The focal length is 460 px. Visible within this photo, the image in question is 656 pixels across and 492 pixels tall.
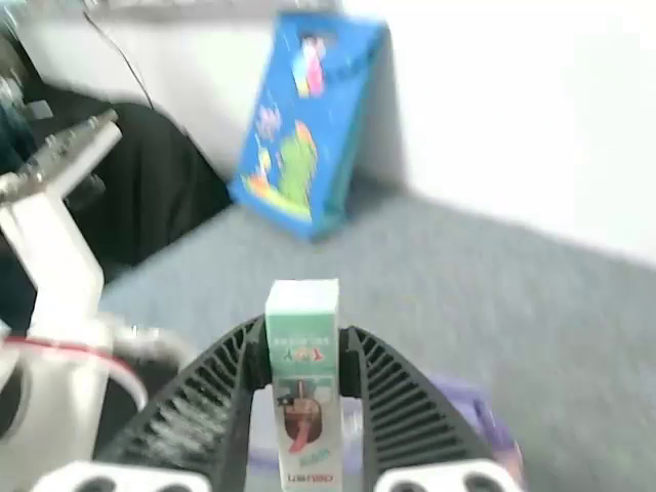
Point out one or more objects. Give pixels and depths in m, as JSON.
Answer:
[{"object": "green-and-white eraser box", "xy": [300, 344], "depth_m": 0.116}, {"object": "blue box", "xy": [306, 122], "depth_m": 0.606}]

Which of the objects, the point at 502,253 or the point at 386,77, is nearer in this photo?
the point at 502,253

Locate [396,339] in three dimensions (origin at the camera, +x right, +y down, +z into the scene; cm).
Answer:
(5.6, 9.0, 44.7)

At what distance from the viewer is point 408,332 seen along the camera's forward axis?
1.480 feet

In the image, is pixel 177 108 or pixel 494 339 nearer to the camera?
pixel 494 339

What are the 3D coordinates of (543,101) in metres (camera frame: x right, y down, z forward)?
(0.199, -0.140, 0.451)

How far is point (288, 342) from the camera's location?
116mm

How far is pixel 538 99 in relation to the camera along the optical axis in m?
0.453

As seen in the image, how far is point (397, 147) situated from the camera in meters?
0.625

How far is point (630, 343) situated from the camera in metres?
0.393

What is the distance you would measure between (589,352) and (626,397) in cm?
4.6

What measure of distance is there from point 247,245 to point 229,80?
40.8 centimetres

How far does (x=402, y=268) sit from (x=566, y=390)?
0.210 m

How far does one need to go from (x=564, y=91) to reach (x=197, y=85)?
30.40 inches

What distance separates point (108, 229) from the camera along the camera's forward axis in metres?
1.006

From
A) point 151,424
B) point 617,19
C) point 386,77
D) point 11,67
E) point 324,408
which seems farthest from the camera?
point 11,67

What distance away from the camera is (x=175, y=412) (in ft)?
0.295

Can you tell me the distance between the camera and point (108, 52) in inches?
49.20
